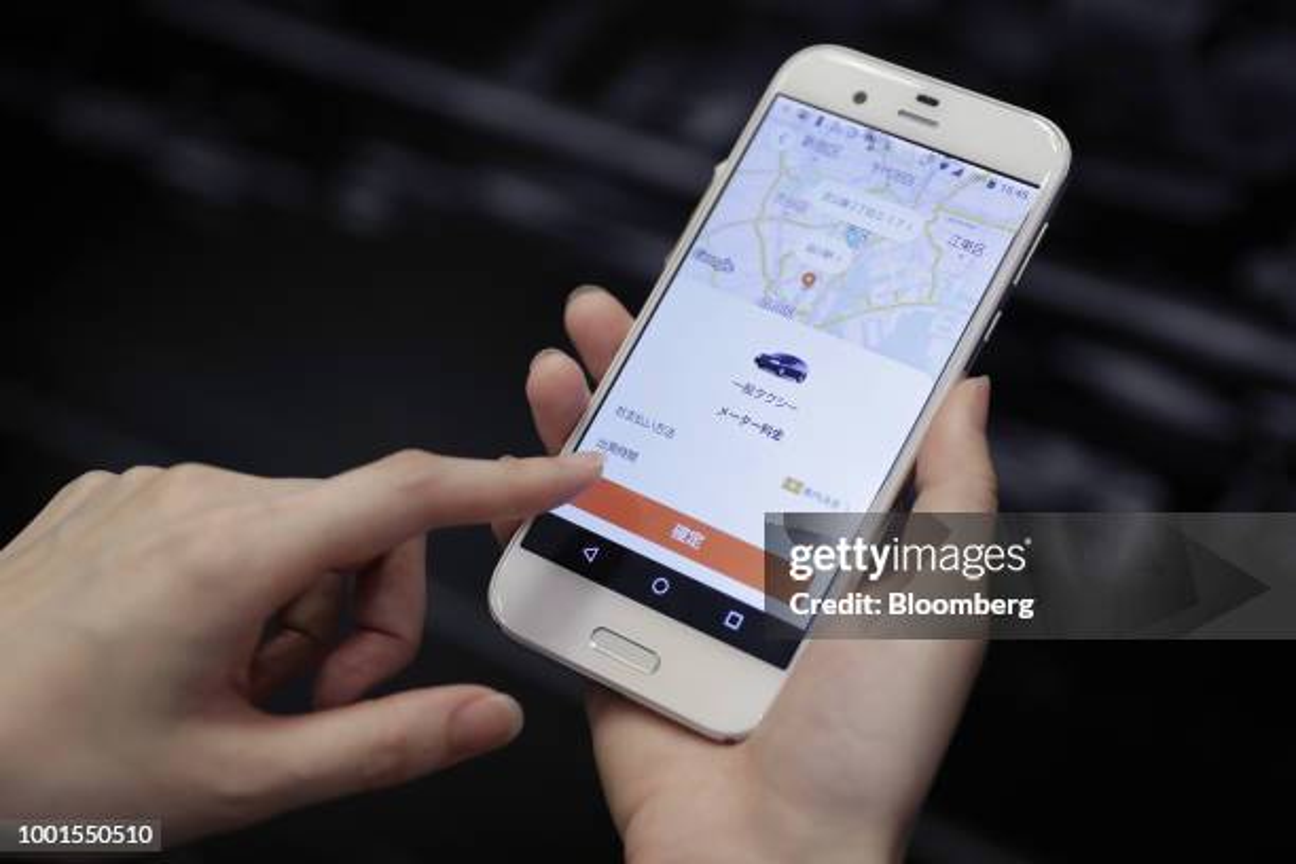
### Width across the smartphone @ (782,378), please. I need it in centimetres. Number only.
6.1

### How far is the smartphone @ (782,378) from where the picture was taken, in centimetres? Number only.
39.1

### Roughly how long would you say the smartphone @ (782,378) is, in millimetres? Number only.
140

